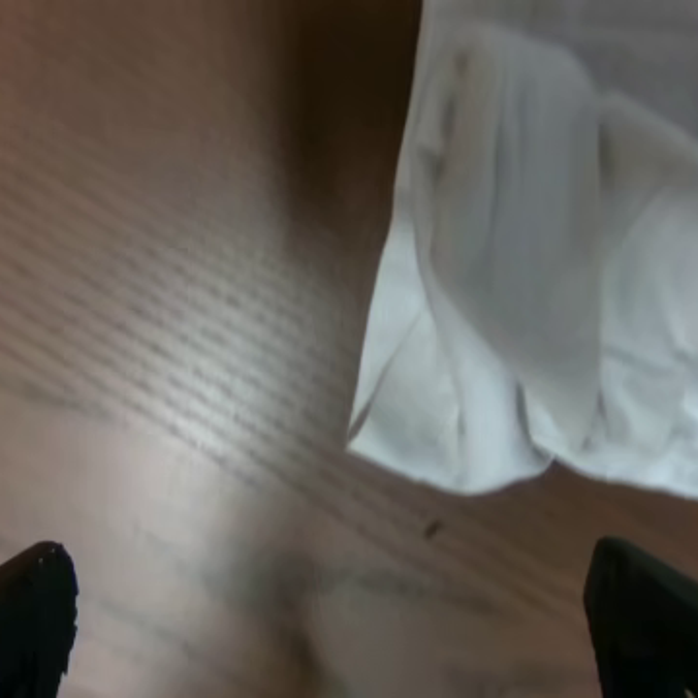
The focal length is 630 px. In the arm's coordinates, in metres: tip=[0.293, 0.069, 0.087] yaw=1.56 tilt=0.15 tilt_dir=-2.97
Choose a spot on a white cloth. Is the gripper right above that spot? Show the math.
White cloth: at (611, 332)
Where the gripper would land: (323, 362)
Offset right in the picture ≈ 0.084 m
Offset up in the picture ≈ 0.011 m
Picture right, in the arm's axes = (cos(yaw), sin(yaw)) = (cos(1.56), sin(1.56)) = (0.011, 1.000)
Picture up, in the arm's axes = (-sin(yaw), cos(yaw)) = (-1.000, 0.011)
Move = offset right · picture right + offset up · picture up = 0.084 · (0.011, 1.000) + 0.011 · (-1.000, 0.011) = (-0.010, 0.084) m
Goal = tip + move = (0.293, 0.069) + (-0.010, 0.084) = (0.283, 0.153) m
Length of the move = √((-0.010)² + 0.084²) = 0.085 m
Lined up (within 0.02 m)? 0.085 ≥ 0.02, so no
